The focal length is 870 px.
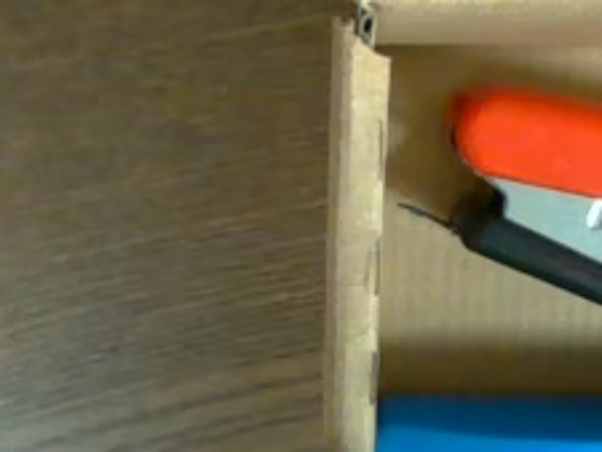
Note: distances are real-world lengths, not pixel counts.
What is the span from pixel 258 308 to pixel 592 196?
70 mm

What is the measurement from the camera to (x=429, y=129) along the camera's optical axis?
0.160 m

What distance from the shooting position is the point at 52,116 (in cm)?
17.2

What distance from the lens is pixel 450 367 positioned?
0.546ft

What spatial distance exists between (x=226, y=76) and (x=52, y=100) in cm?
3.4

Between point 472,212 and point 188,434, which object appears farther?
point 188,434

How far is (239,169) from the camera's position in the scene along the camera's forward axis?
0.569 ft

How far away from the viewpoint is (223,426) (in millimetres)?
184

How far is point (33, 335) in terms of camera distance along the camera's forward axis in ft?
0.592

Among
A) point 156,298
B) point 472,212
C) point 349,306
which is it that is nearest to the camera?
point 349,306

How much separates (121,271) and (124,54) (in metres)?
0.043

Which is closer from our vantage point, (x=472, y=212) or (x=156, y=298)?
(x=472, y=212)

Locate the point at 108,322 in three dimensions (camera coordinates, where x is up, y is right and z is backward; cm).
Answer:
(-1.9, -3.9, -18.0)

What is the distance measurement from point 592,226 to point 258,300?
0.222ft

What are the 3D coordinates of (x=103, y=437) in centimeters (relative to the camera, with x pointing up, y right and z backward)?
(-4.4, -4.1, -18.5)

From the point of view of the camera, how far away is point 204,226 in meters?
0.176

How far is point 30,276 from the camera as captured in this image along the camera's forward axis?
7.01 inches

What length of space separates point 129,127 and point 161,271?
0.030 meters

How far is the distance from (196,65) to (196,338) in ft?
0.181

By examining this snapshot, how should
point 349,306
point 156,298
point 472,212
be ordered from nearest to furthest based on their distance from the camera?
point 349,306 → point 472,212 → point 156,298

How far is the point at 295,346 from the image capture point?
0.180m

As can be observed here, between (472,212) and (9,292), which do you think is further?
(9,292)

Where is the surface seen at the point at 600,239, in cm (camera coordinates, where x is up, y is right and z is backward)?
(-0.2, 5.4, -15.4)
